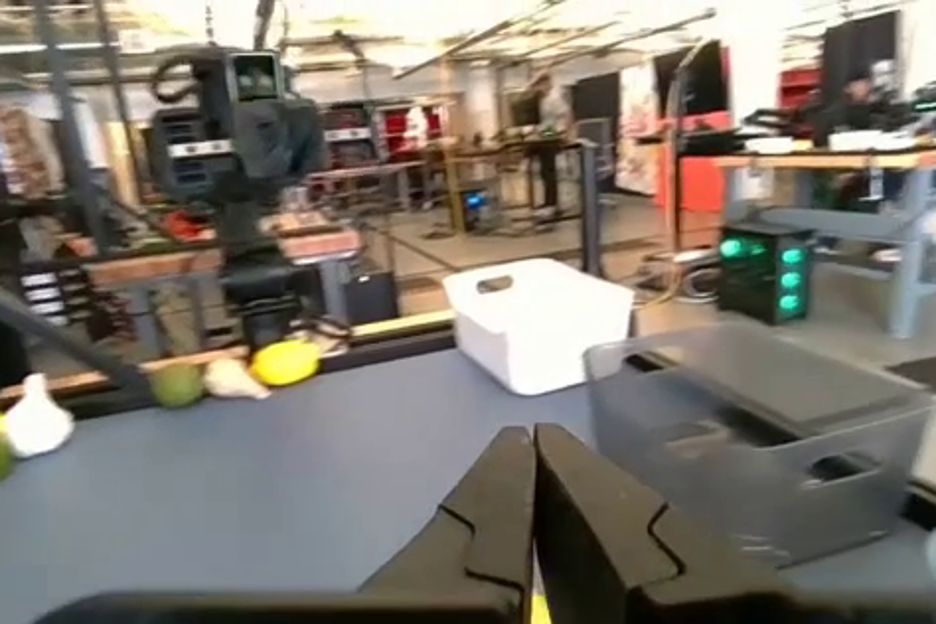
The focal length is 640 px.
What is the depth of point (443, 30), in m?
4.803
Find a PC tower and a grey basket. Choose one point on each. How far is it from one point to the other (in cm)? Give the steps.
PC tower: pixel (767, 253), depth ≈ 348.5 cm
Grey basket: pixel (816, 457), depth ≈ 33.3 cm
Difference in the image plane ≈ 161.4 cm
Depth difference = 348.5 - 33.3 = 315.2 cm
Straight-line distance = √(difference in the image plane² + depth difference²) = √(161.4² + 315.2²) = 354.1 cm
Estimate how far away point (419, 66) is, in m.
4.870
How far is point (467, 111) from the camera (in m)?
4.996
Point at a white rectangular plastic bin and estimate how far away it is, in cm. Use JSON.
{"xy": [522, 348], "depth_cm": 61.4}
